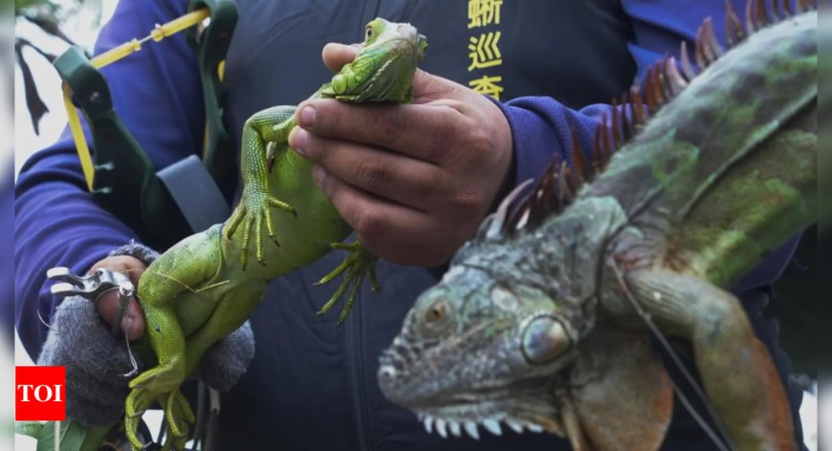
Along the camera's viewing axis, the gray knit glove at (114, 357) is 0.898 metres out.
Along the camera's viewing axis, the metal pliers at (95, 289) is 0.870 metres out.
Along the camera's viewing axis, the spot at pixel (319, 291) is 1.037 metres out.
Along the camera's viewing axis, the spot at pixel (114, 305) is 0.890 metres out.
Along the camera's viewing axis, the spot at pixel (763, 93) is 0.626 metres out.
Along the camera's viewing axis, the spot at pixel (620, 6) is 0.930 metres out.
